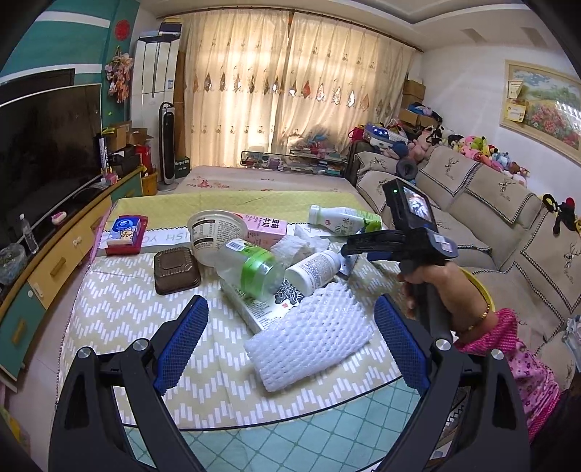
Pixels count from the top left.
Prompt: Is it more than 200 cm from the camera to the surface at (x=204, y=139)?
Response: Yes

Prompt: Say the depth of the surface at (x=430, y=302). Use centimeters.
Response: 21.5 cm

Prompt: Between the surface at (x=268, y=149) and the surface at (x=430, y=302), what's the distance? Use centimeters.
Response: 291.0 cm

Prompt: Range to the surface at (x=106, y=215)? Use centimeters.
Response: 37.5 cm

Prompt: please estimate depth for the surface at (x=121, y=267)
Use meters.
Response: 0.287 m

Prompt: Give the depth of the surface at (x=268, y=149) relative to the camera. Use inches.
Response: 110.1 in

